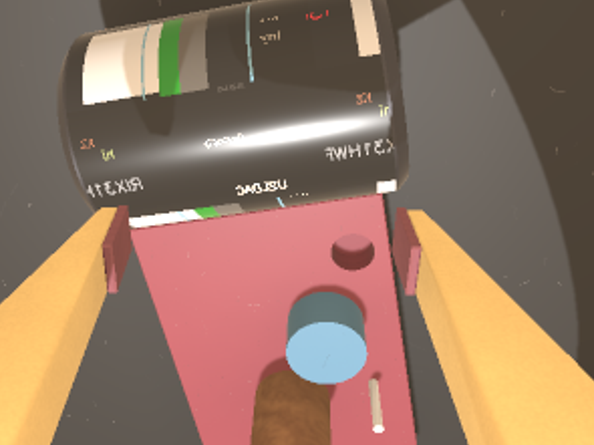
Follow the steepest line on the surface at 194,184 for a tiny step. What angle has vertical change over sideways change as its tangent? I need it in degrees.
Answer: 15
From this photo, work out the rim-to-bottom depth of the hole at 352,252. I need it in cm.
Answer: 1
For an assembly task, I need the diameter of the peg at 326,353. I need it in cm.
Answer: 3
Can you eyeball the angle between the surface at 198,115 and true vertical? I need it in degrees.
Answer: 70
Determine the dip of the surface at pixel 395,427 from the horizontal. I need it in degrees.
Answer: 0
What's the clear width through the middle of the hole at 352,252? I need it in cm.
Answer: 2
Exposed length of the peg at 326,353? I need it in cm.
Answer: 2
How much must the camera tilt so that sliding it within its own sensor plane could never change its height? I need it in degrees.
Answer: 31
